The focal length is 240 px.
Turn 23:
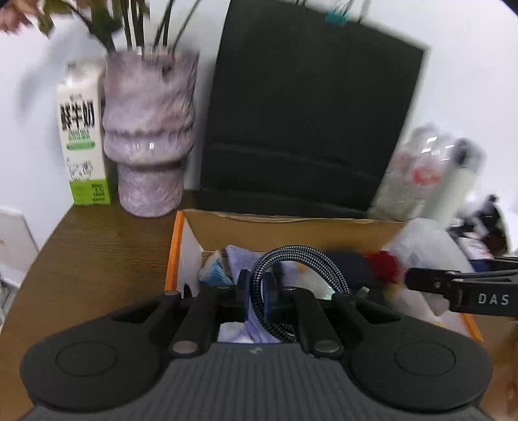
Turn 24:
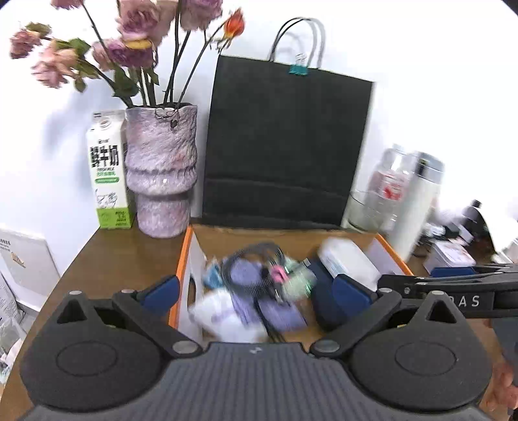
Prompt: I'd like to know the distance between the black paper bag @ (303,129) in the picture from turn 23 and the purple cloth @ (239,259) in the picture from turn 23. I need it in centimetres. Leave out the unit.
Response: 17.3

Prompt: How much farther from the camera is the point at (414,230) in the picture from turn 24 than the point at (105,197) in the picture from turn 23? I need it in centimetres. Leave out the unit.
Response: 7.3

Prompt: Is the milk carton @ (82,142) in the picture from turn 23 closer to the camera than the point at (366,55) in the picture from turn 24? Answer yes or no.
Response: yes

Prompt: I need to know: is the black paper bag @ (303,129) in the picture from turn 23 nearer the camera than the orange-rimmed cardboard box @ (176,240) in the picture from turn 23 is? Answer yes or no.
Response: no

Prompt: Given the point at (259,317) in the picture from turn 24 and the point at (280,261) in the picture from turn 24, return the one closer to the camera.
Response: point at (259,317) in the picture from turn 24

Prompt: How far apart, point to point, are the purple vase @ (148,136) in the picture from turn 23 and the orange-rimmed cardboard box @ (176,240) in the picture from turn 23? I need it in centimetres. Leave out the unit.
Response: 13.4

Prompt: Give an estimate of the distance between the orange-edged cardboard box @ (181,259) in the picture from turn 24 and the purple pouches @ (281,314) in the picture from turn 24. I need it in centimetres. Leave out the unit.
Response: 14.3

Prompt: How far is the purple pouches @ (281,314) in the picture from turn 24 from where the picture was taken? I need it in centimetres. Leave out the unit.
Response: 28.9

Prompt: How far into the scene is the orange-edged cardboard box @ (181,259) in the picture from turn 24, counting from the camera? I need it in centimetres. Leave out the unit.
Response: 28.3

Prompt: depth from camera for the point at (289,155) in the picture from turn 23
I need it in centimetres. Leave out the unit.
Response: 29.8

